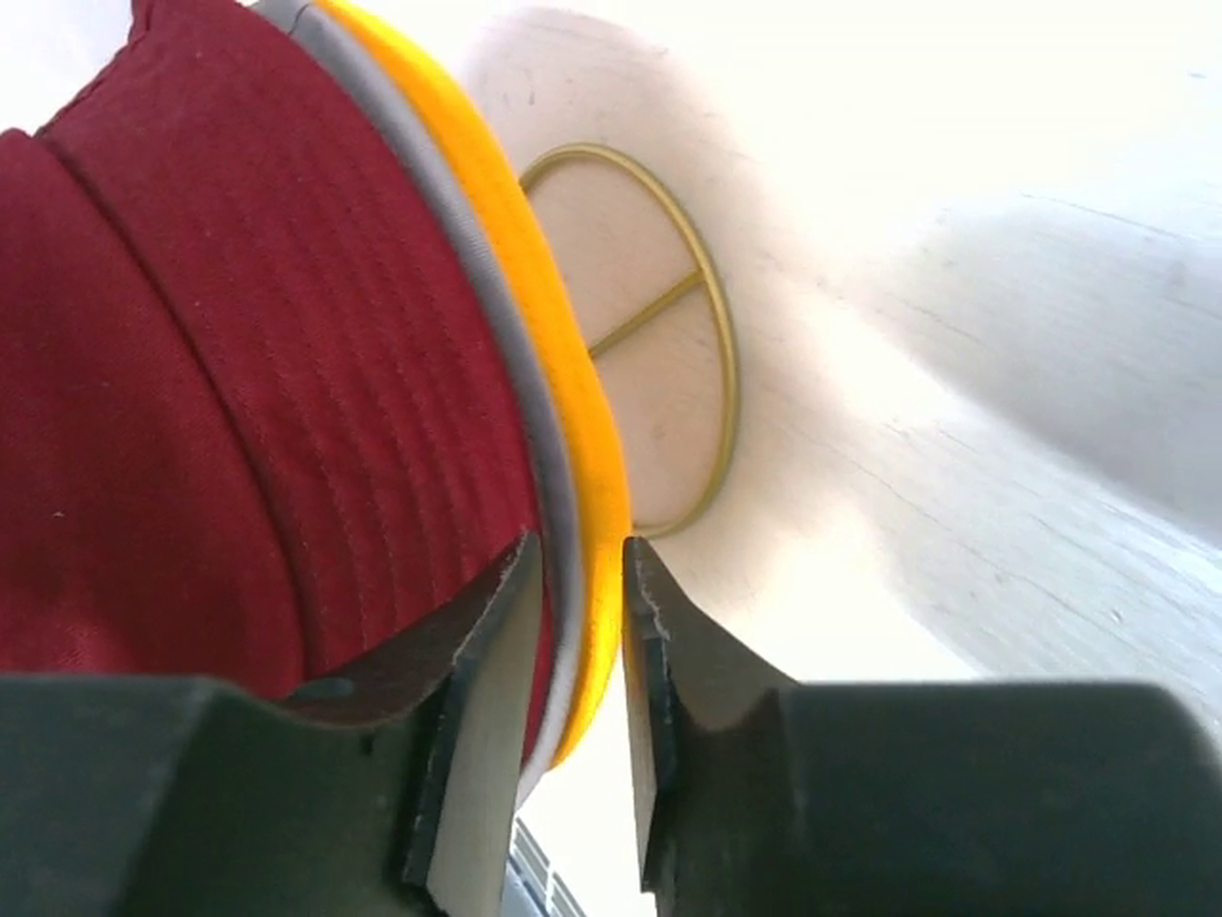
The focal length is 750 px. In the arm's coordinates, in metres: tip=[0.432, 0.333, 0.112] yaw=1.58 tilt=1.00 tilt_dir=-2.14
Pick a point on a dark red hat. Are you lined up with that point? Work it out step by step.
Dark red hat: at (264, 459)
Where the gripper would land if lowered straight down: (605, 543)
Gap right in the image ≈ -0.030 m
Gap up in the image ≈ 0.022 m
Image right, in the arm's axes = (cos(yaw), sin(yaw)) = (cos(1.58), sin(1.58)) = (-0.009, 1.000)
Image up, in the arm's axes = (-sin(yaw), cos(yaw)) = (-1.000, -0.009)
Move = gap right × image right + gap up × image up = -0.030 × (-0.009, 1.000) + 0.022 × (-1.000, -0.009) = (-0.022, -0.030) m
New position = tip + move = (0.432, 0.333) + (-0.022, -0.030) = (0.410, 0.303) m
Distance to move = √((-0.022)² + (-0.030)²) = 0.037 m
Lined up (within 0.02 m)? 0.037 ≥ 0.02, so no
